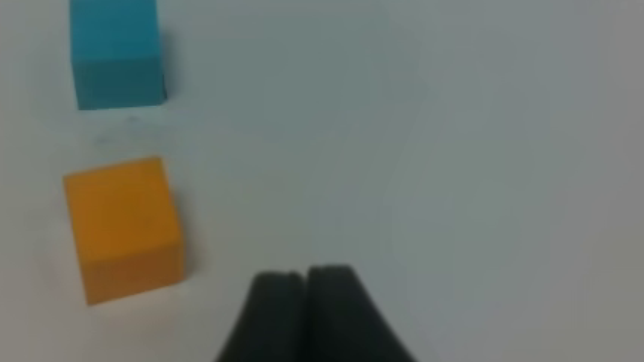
**Question:** What is the lateral distance, with direction, from the gripper tips to the blue cube located at <117, 40>?
**Answer:** Left: 0.062 m.

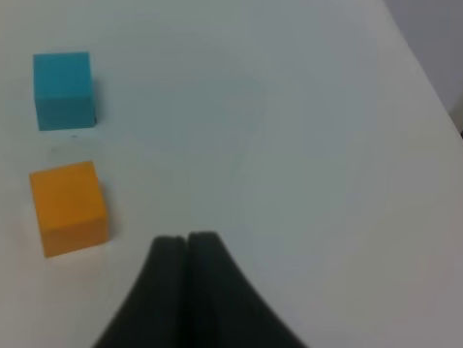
**Question:** What is the lateral distance, with direction, from the gripper tips to the small plain orange cube located at <73, 216>?
**Answer:** Left: 0.049 m.

